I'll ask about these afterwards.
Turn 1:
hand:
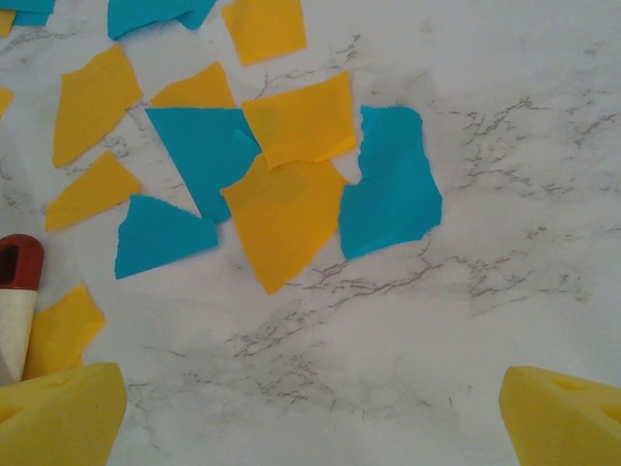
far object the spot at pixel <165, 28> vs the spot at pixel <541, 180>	The spot at pixel <165, 28>.
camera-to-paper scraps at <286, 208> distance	7.6 inches.
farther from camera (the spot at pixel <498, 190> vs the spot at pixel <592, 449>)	The spot at pixel <498, 190>.
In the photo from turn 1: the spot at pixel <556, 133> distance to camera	6.7 inches.
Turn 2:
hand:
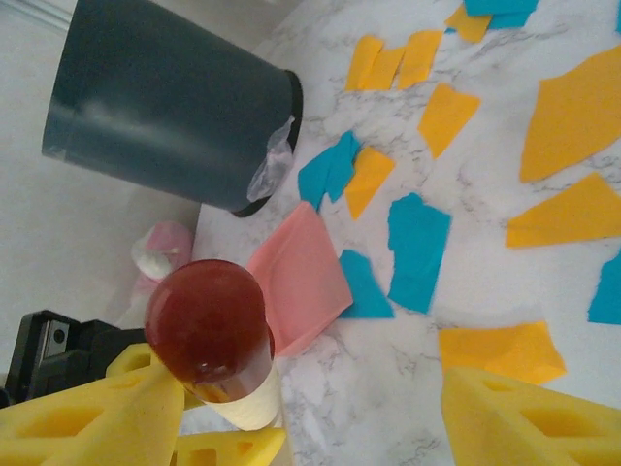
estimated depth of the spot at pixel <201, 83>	17.1 inches.
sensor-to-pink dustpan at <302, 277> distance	16.3 inches.
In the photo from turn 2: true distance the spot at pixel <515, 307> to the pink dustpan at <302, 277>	9.1 inches.
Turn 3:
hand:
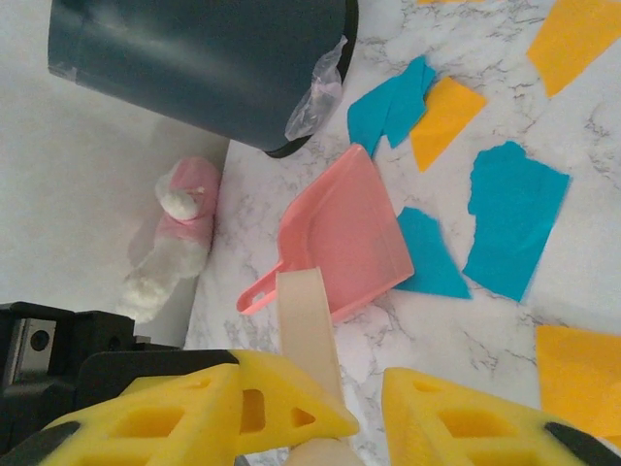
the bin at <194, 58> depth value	14.2 inches.
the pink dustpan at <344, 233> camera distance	14.2 inches.
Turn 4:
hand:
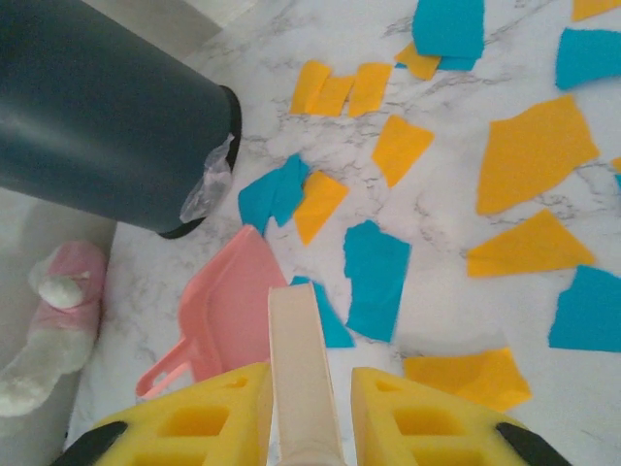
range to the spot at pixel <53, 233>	27.1 inches.
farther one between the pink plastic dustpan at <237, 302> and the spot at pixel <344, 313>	The pink plastic dustpan at <237, 302>.
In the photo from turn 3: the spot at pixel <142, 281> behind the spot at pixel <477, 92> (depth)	11.3 inches.
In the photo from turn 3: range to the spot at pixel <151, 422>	2.8 inches.
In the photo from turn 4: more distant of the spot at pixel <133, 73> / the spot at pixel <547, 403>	The spot at pixel <133, 73>.
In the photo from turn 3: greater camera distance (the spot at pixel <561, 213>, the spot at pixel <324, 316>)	The spot at pixel <561, 213>.
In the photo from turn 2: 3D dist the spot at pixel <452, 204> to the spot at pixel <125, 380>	9.8 inches.
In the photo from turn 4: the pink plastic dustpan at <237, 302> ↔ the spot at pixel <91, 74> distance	10.4 inches.
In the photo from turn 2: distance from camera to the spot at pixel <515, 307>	8.9 inches.
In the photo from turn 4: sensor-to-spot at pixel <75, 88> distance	13.9 inches.
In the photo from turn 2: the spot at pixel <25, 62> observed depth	26.6 inches.
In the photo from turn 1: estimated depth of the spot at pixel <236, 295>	7.6 inches.
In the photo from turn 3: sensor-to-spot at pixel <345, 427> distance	3.8 inches.
